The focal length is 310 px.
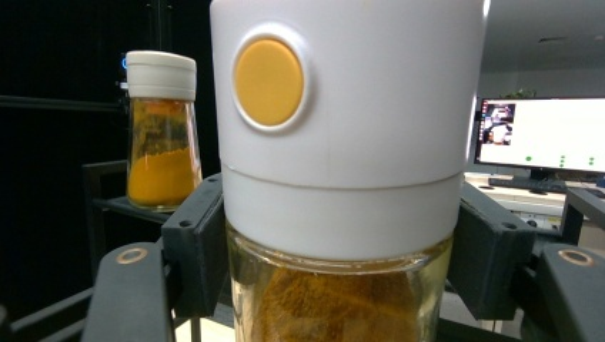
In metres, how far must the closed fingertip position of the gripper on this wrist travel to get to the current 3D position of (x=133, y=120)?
0.198

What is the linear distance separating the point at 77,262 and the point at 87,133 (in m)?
0.495

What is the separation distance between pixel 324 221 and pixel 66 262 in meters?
1.426

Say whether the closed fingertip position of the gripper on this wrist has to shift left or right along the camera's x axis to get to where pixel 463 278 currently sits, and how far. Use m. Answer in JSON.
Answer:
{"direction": "right", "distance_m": 0.034}

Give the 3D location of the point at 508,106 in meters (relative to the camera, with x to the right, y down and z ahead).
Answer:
(1.169, -0.368, 1.746)

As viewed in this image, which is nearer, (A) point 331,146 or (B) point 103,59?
(A) point 331,146

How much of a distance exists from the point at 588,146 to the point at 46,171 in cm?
246.4

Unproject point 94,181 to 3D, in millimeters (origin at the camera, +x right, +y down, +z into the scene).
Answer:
(-177, 9, 263)

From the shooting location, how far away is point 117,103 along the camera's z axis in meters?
1.241

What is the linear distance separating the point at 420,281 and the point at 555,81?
242.45 inches

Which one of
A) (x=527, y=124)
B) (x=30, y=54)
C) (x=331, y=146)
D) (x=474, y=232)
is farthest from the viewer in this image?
(x=527, y=124)

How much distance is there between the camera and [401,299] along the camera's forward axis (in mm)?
68

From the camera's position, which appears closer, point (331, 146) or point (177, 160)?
point (331, 146)

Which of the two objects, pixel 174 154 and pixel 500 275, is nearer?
pixel 500 275

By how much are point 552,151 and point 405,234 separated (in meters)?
2.125

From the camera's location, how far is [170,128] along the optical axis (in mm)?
245

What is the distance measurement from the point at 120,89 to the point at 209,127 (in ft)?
1.227

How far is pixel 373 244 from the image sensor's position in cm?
6.3

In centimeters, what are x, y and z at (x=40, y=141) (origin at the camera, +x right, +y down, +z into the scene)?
(-87.0, -9.7, 102.4)

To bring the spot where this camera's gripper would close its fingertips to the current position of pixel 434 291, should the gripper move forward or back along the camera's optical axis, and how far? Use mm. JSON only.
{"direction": "back", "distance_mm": 39}

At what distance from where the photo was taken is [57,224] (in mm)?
1099

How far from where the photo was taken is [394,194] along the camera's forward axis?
6.0 centimetres

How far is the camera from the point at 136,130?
24.1cm

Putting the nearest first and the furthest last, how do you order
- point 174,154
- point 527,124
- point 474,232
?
1. point 474,232
2. point 174,154
3. point 527,124

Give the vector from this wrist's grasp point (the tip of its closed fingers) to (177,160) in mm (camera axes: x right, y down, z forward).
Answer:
(-109, -15, 136)

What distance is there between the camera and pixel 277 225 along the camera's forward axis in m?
0.064

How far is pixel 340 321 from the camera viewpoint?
0.066 metres
